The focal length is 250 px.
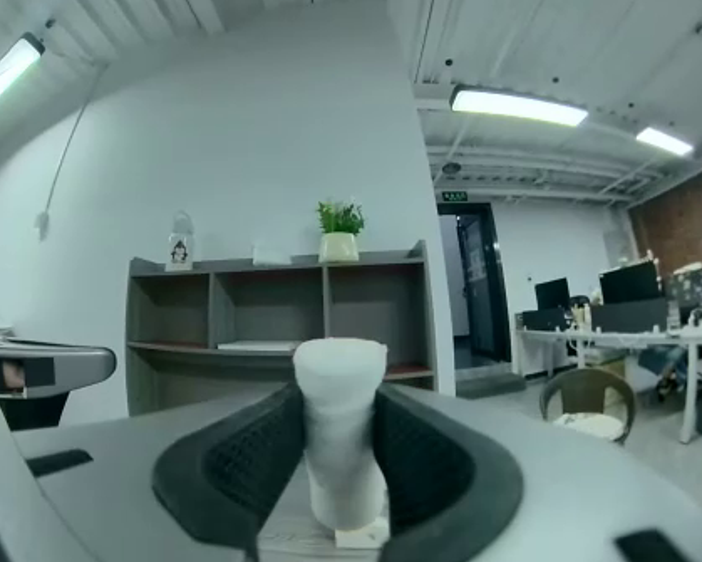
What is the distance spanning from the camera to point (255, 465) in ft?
0.236

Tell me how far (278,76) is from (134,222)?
84.2 centimetres

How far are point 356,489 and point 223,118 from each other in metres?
1.153

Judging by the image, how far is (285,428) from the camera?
0.092 m

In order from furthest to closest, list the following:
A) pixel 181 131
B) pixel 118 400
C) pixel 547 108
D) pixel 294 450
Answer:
pixel 547 108, pixel 181 131, pixel 118 400, pixel 294 450

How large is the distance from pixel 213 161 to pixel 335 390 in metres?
0.977

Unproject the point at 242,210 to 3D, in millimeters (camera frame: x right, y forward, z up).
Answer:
(-356, 760, 229)

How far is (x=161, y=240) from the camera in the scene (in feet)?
2.459

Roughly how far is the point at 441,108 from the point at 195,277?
2.059m

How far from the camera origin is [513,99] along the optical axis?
4.190ft

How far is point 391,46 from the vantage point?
2.876 feet

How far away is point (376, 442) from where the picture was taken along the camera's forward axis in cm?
10.2

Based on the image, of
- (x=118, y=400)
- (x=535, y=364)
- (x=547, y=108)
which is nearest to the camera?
(x=118, y=400)

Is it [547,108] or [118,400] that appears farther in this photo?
[547,108]

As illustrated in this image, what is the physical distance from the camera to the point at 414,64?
1.470 metres

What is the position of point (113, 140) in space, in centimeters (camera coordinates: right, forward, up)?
(-117.7, 83.5, 68.7)

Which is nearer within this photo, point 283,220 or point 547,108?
point 283,220

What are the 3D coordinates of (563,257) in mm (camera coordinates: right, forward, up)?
(3193, 3174, 305)

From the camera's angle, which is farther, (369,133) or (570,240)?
(570,240)

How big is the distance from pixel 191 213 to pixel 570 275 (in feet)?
14.780

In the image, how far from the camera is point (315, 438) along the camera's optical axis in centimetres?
10.0

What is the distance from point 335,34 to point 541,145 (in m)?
2.645

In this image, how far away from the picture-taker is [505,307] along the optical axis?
3.119 m
